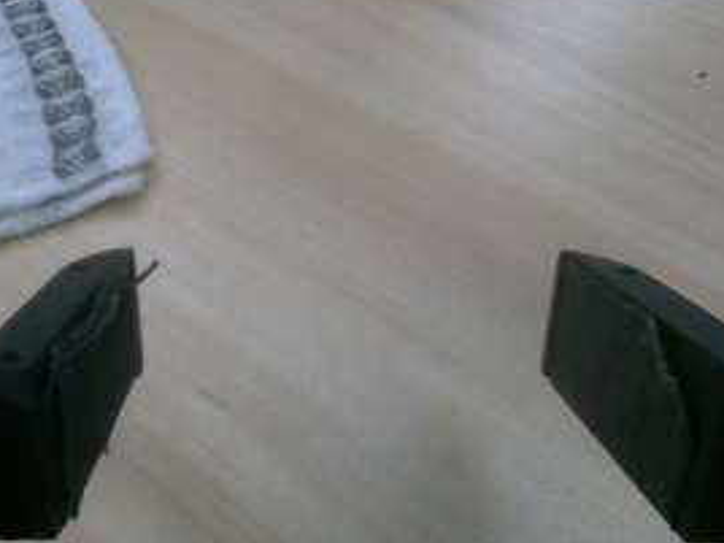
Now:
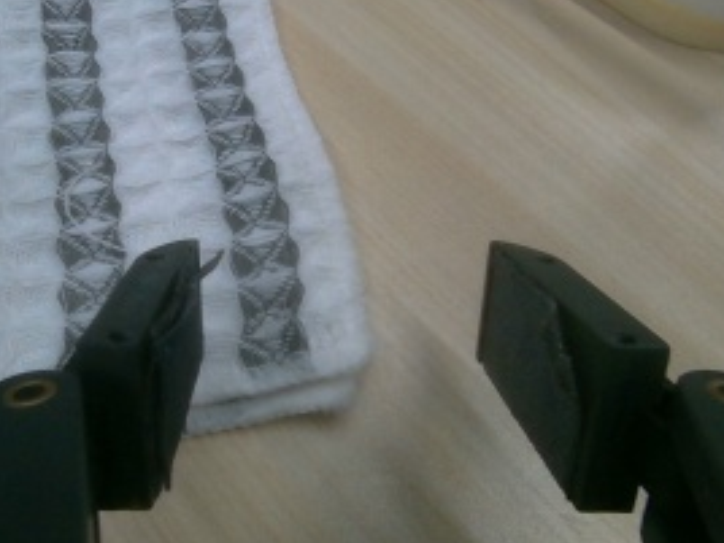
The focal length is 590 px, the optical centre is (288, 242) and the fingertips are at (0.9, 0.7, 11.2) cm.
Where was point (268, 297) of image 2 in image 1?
[74, 136]
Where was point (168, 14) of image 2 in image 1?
out of view
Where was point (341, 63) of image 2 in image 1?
out of view
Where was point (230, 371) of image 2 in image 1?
[47, 182]
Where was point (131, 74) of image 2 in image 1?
out of view
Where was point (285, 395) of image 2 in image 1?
[89, 190]
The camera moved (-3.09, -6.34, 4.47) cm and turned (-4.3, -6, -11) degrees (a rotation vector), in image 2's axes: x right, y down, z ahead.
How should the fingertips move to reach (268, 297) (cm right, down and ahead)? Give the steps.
In image 1: (74, 136)
Lens distortion: small
Corrected for the turn = (74, 136) rotated by (4.3, 6, 11) degrees = (166, 61)
Disparity in y = 61 − 297 = -236 px
Pixels from centre = 61 − 242 = -181 px
Depth = (focal length × move down − pixels from centre × move ahead) / disparity = (590 × (-6.34) − (-181) × 4.47) / (-236) = (-3740.6 − (-809.07)) / (-236) = -2931.53 / (-236) = 12.4 cm
Right of the camera = (x − centre x) × depth / focal length = (268 − 288) × 12.4 / 590 = -0.4 cm
Down from the camera = (y − centre y) × depth / focal length = (297 − 242) × 12.4 / 590 = 1.2 cm
Offset = (right, down, depth) − fingertips = (-0.4, 1.2, 12.4) − (0.9, 0.7, 11.2) = (-1.3, 0.5, 1.2) cm
Between the fingers? maybe
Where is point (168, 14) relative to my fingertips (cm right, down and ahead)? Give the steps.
In image 1: out of view, so can't triangulate
Estimated depth ≈ 16.2 cm
Right of the camera = (x − centre x) × depth / focal length = (168 − 288) × 16.2 / 590 = -3.3 cm
Down from the camera = (y − centre y) × depth / focal length = (14 − 242) × 16.2 / 590 = -6.3 cm
Offset = (right, down, depth) − fingertips = (-3.3, -6.3, 16.2) − (0.9, 0.7, 11.2) = (-4.2, -7.0, 5.0) cm
Between the fingers? no
